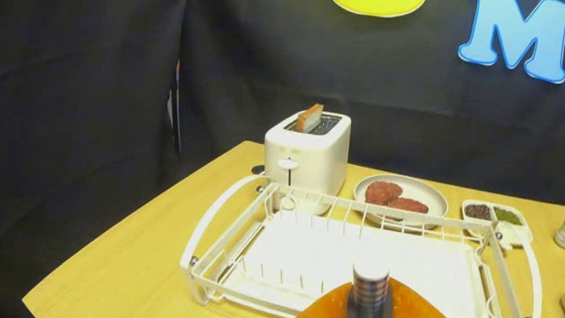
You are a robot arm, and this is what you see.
Q1. The grey dish near <434, 195> to the white toaster near <307, 152>, how far?
A1. roughly 0.328 metres

Q2. Compare the depth of the spoon near <372, 296> and the spot at pixel <265, 213>; which is closer to the camera?
A2. the spoon near <372, 296>

Q3. Estimate the distance between the camera and the grey dish near <434, 195>.
A3. roughly 0.589 metres

